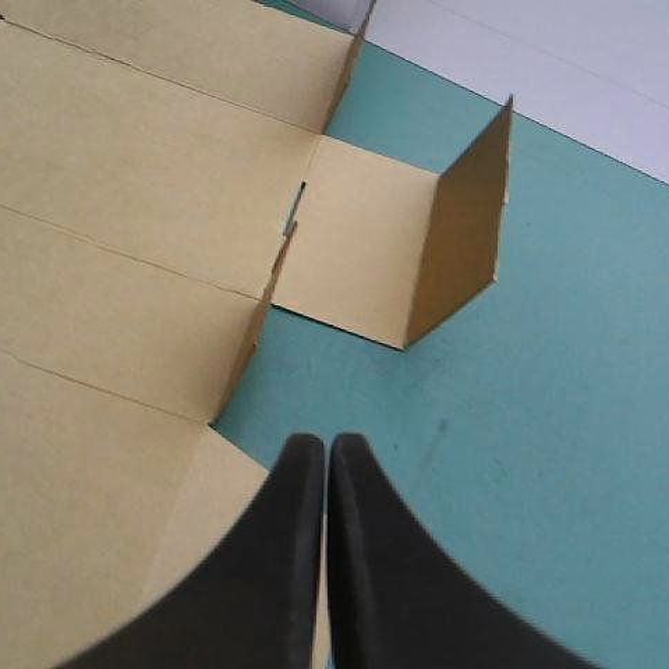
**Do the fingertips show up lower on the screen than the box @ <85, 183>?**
Yes.

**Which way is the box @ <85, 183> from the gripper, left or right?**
From the hand's current position, the box @ <85, 183> is to the left.

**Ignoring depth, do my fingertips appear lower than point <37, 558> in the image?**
No.

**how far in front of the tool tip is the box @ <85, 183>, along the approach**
The forward offset of the box @ <85, 183> from the gripper's fingertips along the gripper's pointing direction is 0.390 meters.

